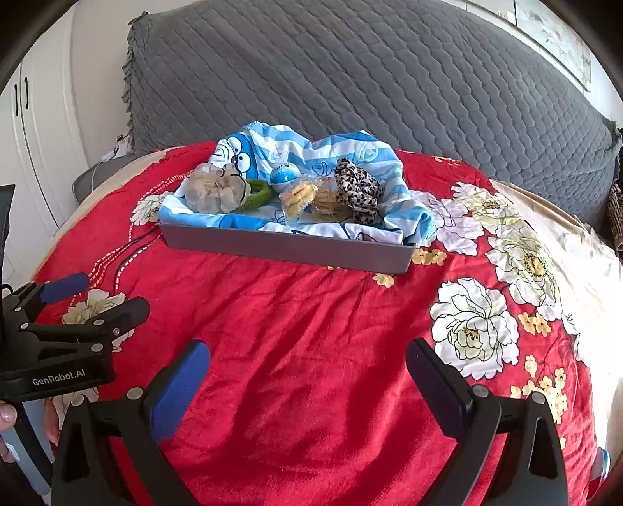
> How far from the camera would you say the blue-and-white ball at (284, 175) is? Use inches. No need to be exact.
Its depth is about 12 in.
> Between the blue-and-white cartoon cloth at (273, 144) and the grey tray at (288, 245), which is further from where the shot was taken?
The blue-and-white cartoon cloth is farther.
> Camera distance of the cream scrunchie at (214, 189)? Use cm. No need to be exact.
26 cm from the camera.
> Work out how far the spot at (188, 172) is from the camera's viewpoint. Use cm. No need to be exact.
Roughly 41 cm from the viewpoint.
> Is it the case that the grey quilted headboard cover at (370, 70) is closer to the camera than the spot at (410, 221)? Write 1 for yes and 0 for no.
0
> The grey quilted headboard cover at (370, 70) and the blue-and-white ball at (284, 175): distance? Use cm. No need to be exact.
Just about 45 cm.
